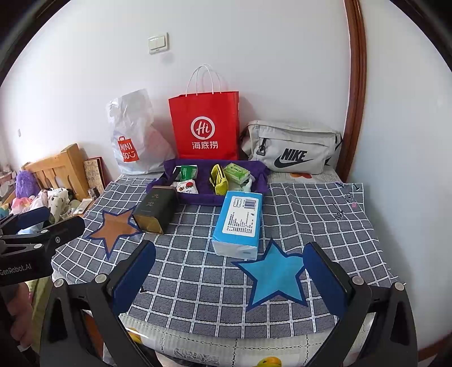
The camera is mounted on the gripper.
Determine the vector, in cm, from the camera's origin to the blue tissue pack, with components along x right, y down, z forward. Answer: (1.6, 7.3, 34.5)
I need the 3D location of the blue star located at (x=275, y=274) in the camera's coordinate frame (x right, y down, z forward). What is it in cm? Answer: (9.1, 16.3, 31.0)
